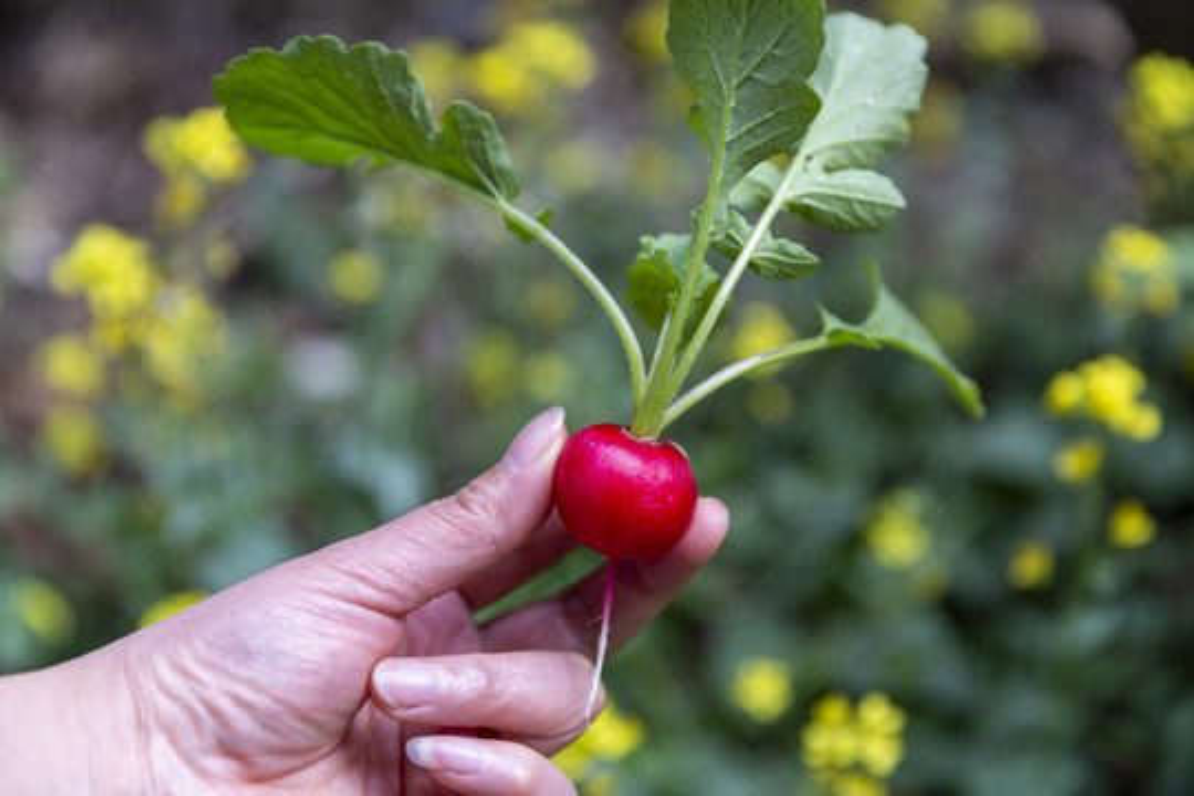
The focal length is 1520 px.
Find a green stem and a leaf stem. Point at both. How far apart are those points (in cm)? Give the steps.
Green stem: pixel (732, 279), depth: about 30.8 cm
Leaf stem: pixel (677, 319), depth: about 30.8 cm
Gap across the image: about 1.4 cm
Depth gap = 30.8 - 30.8 = 0.0 cm
Total distance = sqrt(gap across the image^2 + depth gap^2) = sqrt(1.4^2 + 0.0^2) = 1.4 cm
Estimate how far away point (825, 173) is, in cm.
33.2
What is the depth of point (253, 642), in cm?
31.7
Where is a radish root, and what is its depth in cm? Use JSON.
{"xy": [600, 644], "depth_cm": 32.8}
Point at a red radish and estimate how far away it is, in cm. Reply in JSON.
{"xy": [622, 505], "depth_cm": 30.1}
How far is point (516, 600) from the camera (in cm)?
36.4
